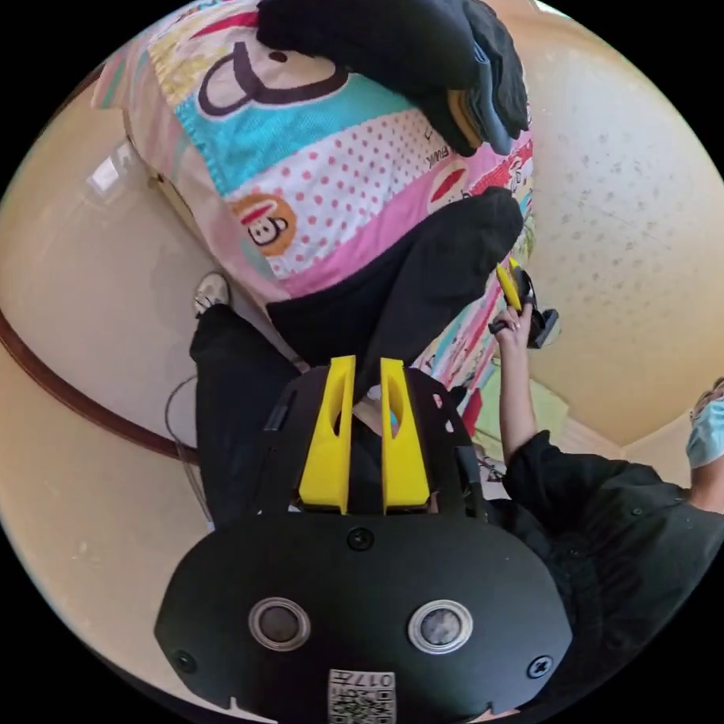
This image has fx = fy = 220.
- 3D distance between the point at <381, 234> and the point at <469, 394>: 0.91 m.
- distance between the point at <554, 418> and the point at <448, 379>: 1.95 m.
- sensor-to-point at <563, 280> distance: 1.12 m.
